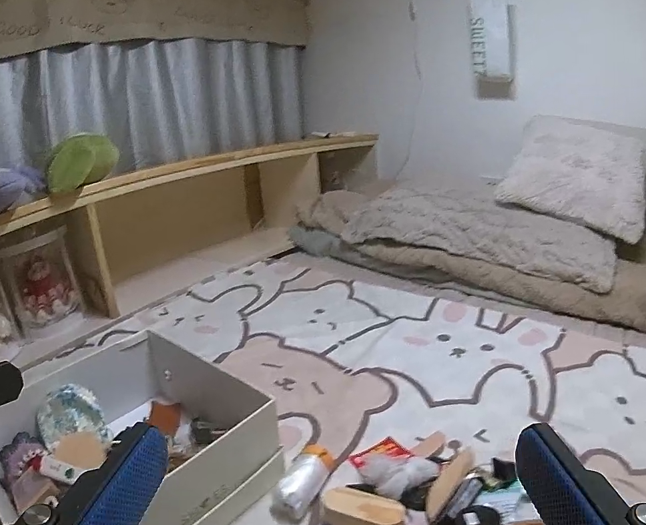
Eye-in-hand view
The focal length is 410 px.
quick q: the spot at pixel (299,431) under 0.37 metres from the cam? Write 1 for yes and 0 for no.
0
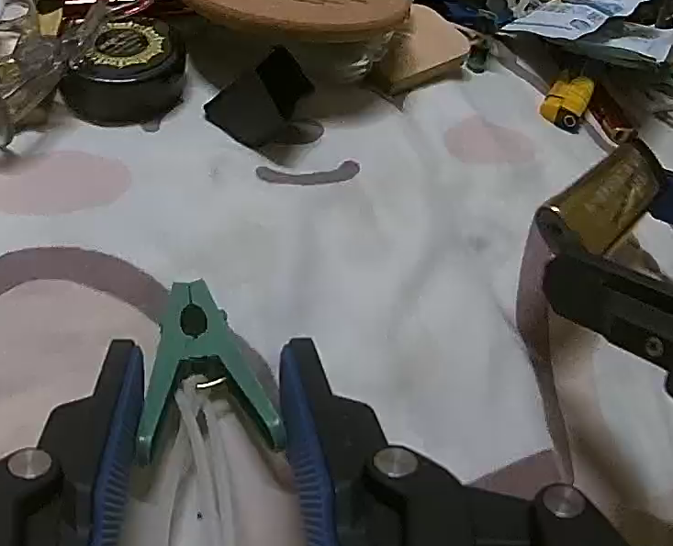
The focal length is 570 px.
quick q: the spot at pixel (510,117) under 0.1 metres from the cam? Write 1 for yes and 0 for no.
0
